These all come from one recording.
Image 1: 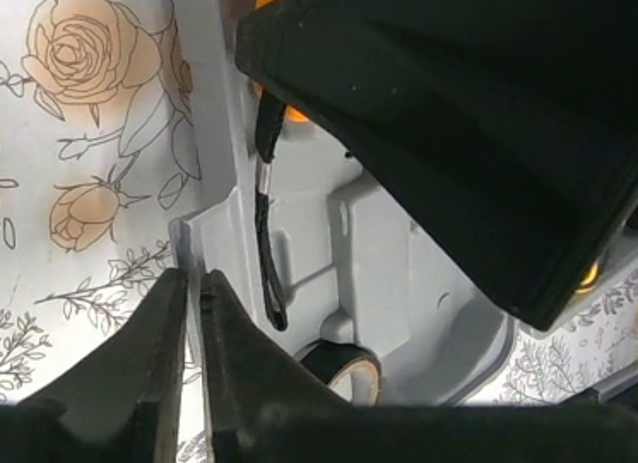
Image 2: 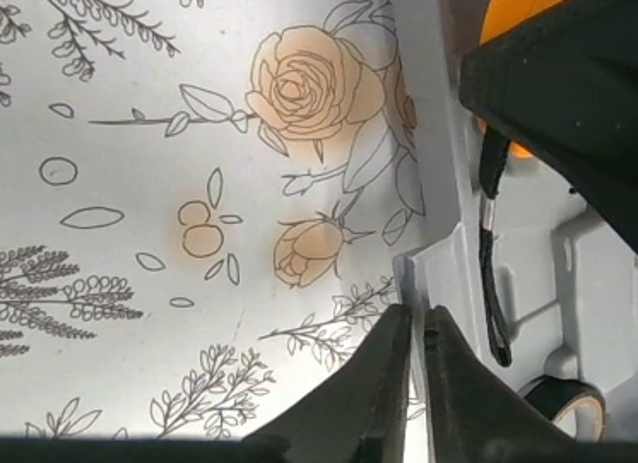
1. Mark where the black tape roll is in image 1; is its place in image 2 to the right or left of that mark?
right
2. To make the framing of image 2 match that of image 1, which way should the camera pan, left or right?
right
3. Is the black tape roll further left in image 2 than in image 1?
no
